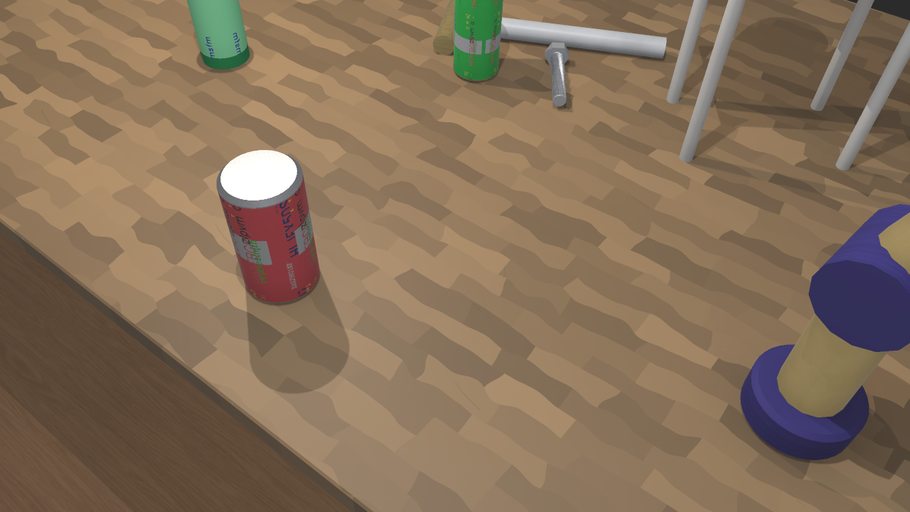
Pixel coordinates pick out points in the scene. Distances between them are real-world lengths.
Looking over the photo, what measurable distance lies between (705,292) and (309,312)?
0.349 m

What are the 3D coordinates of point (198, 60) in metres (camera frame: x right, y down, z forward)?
(-0.305, -0.233, 0.891)

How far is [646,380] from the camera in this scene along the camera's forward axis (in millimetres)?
603

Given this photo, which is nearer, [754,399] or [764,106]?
[754,399]

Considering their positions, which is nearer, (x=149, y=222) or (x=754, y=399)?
(x=754, y=399)

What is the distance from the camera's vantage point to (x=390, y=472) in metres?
0.546

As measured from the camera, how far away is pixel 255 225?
0.572 metres

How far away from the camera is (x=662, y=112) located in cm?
84.2

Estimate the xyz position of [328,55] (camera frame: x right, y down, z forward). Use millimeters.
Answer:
(-152, -241, 903)

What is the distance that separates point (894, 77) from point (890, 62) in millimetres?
14

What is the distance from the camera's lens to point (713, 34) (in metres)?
0.952

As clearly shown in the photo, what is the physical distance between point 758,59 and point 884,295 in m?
0.564

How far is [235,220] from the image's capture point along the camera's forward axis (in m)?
0.574

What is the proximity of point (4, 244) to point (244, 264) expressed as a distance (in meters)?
1.406

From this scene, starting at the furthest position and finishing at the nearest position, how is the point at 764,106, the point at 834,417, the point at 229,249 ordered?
the point at 764,106, the point at 229,249, the point at 834,417

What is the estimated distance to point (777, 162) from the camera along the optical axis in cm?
78.7

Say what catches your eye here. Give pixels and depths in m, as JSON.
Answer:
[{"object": "bolt", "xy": [557, 64], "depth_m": 0.867}]

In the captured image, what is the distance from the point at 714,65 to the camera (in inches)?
27.49
